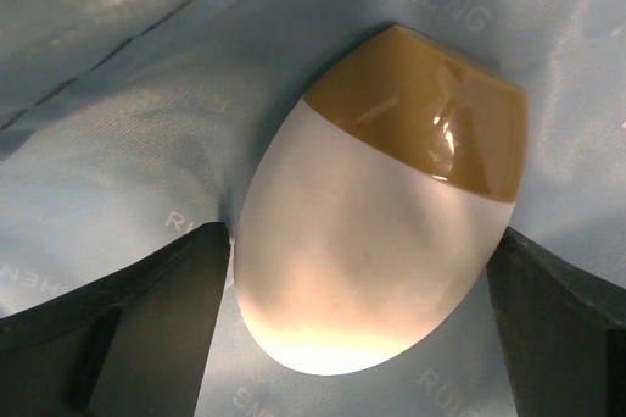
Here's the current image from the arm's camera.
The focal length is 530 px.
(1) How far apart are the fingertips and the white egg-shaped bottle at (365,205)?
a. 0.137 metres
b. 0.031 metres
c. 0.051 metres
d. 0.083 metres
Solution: b
